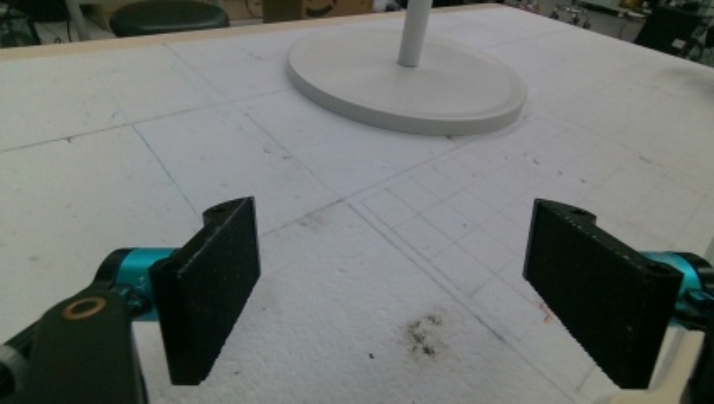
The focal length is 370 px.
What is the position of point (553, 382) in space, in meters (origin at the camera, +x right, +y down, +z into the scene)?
(0.068, 0.063, 0.124)

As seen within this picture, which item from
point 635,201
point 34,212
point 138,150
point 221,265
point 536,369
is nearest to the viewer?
point 221,265

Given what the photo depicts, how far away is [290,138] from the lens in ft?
0.745

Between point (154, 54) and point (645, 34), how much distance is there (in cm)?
342.8

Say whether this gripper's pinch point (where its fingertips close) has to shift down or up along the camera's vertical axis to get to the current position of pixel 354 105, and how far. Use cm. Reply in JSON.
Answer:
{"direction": "up", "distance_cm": 7.2}

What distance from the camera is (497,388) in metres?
0.120

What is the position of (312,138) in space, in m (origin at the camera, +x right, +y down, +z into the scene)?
(-0.027, -0.039, 0.230)

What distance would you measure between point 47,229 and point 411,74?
26.2cm

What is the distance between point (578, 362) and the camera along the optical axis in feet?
0.433

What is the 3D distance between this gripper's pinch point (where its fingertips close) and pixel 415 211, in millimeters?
76

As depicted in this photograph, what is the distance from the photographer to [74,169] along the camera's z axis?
0.586 feet

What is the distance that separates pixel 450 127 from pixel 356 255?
13.5cm

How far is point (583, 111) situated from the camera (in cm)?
32.0

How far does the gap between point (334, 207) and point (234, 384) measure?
0.092 m

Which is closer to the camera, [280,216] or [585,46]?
[280,216]

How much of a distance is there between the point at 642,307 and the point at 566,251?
0.076ft

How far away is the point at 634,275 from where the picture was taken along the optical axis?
0.067 meters

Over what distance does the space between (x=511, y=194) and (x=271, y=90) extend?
187 millimetres

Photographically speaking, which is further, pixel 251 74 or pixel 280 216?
pixel 251 74

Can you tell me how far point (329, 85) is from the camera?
0.881 feet

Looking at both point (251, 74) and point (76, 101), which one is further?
point (251, 74)

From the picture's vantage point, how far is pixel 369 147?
9.05 inches

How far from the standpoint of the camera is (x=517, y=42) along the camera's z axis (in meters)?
0.473

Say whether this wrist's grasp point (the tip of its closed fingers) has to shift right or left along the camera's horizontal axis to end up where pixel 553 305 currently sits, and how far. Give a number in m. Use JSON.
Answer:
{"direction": "right", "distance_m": 0.039}

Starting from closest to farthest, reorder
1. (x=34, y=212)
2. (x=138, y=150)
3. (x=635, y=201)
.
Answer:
(x=34, y=212), (x=138, y=150), (x=635, y=201)

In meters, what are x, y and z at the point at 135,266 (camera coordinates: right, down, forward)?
(-0.045, 0.014, 0.074)

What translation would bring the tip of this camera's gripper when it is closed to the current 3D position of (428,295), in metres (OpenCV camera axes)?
(0.018, 0.031, 0.033)
